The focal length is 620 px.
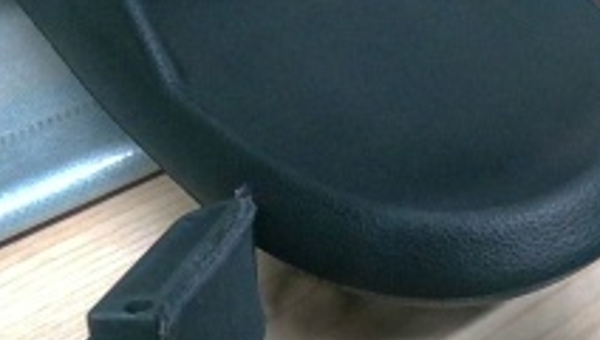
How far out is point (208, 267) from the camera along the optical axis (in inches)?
3.01

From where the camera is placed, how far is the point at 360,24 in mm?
137

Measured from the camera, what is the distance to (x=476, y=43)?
130mm

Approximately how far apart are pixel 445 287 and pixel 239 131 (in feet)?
0.142

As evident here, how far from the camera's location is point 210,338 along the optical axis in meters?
0.076

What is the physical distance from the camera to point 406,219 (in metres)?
0.088

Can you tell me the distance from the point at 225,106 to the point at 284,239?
0.030 metres

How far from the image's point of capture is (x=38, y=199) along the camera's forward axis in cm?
14.4

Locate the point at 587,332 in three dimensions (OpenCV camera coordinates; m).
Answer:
(0.058, 0.033, 0.115)

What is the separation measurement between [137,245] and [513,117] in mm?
85

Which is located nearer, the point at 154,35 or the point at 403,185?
the point at 403,185

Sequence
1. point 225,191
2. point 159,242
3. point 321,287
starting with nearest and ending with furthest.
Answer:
point 159,242 → point 225,191 → point 321,287

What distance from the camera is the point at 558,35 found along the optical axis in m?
0.131

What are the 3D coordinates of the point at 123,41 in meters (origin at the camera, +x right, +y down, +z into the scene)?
(-0.032, -0.023, 0.123)

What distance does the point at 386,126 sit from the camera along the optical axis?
0.108 m

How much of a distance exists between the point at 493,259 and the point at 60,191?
0.100 meters

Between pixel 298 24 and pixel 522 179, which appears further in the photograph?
pixel 298 24

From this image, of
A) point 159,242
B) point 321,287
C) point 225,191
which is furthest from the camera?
point 321,287

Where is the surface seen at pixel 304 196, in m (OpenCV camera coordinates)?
(0.001, 0.004, 0.095)

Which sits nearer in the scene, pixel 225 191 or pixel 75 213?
pixel 225 191

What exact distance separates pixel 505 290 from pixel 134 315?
52 millimetres

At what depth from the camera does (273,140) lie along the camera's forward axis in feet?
0.344

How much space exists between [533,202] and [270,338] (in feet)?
0.201
